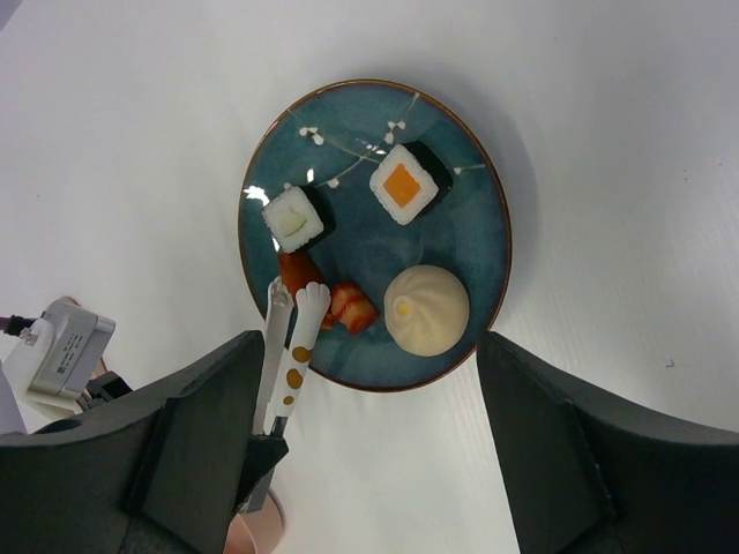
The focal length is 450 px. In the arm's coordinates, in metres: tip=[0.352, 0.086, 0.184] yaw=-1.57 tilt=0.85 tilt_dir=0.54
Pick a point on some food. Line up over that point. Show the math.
Food: pixel (427, 302)
Where the gripper would land: (492, 277)
Offset right in the picture ≈ -0.033 m
Offset up in the picture ≈ -0.015 m
Picture right, in the arm's axes = (cos(yaw), sin(yaw)) = (cos(-1.57), sin(-1.57)) = (0.001, -1.000)
Picture up, in the arm's axes = (-sin(yaw), cos(yaw)) = (1.000, 0.001)
Move = offset right × picture right + offset up × picture up = -0.033 × (0.001, -1.000) + (-0.015) × (1.000, 0.001) = (-0.015, 0.033) m
Goal = tip + move = (0.352, 0.086) + (-0.015, 0.033) = (0.337, 0.119) m
Distance to move = √((-0.015)² + 0.033²) = 0.036 m
Already lined up (within 0.02 m)? 0.036 ≥ 0.02, so no
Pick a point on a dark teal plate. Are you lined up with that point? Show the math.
Dark teal plate: pixel (329, 139)
Where the gripper would land: (492, 277)
Offset right in the picture ≈ -0.120 m
Offset up in the picture ≈ 0.090 m
Picture right, in the arm's axes = (cos(yaw), sin(yaw)) = (cos(-1.57), sin(-1.57)) = (0.001, -1.000)
Picture up, in the arm's axes = (-sin(yaw), cos(yaw)) = (1.000, 0.001)
Move = offset right × picture right + offset up × picture up = -0.120 × (0.001, -1.000) + 0.090 × (1.000, 0.001) = (0.090, 0.120) m
Goal = tip + move = (0.352, 0.086) + (0.090, 0.120) = (0.442, 0.206) m
Distance to move = √(0.090² + 0.120²) = 0.150 m
Lined up (within 0.02 m)? 0.150 ≥ 0.02, so no
